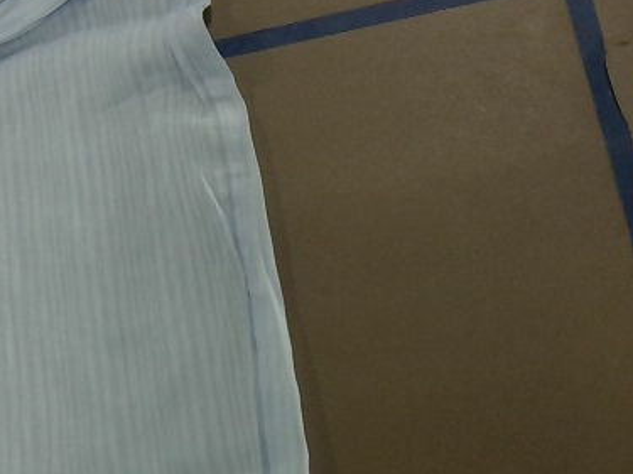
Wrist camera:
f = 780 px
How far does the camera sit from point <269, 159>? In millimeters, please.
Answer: 319 mm
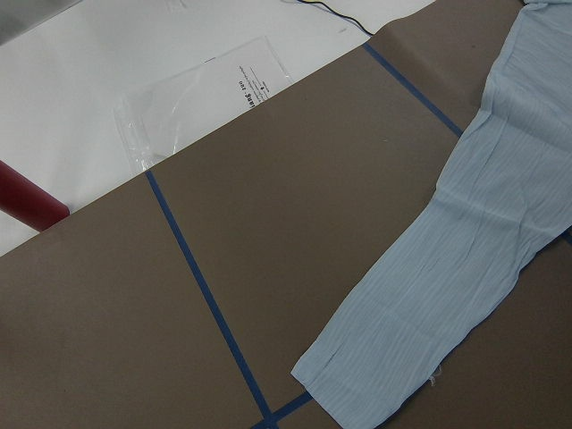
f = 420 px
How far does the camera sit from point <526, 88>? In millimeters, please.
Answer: 576 mm
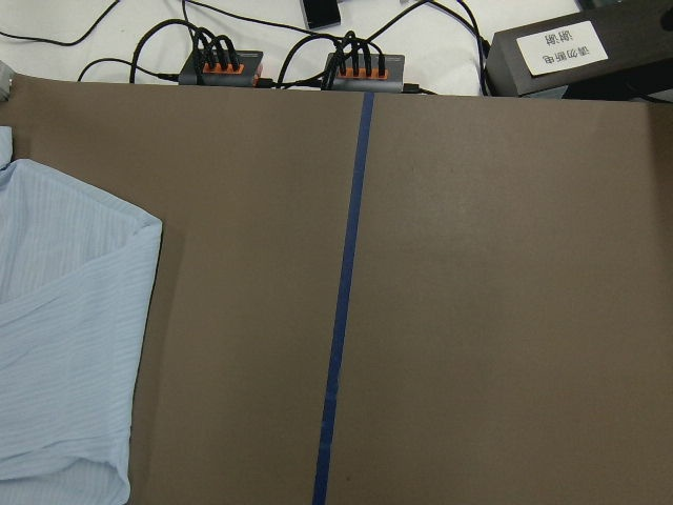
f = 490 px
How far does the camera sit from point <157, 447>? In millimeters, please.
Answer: 399 mm
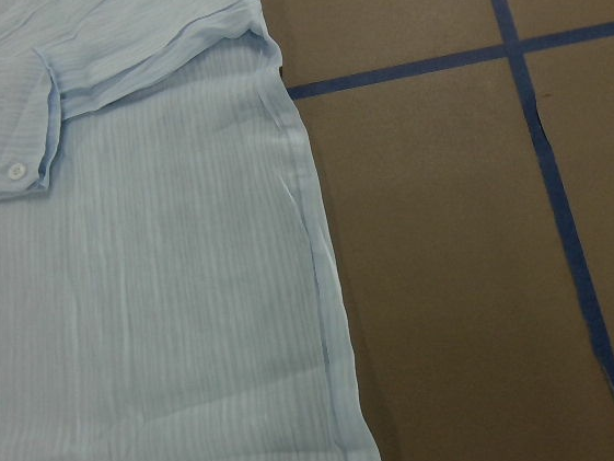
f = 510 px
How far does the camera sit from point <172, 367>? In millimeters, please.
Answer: 297 mm
